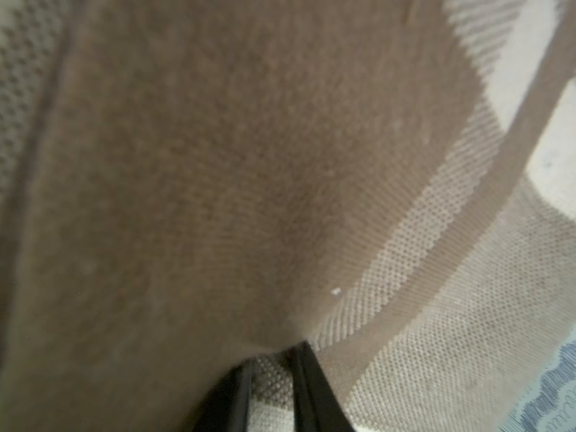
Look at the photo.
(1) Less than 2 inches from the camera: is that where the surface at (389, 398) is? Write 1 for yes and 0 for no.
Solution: 0
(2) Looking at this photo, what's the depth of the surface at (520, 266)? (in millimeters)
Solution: 109 millimeters.
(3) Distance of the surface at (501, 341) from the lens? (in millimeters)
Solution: 121 millimeters.
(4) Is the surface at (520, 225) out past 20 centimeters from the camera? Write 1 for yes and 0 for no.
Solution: 0
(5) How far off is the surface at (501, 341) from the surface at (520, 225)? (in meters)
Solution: 0.055 meters.
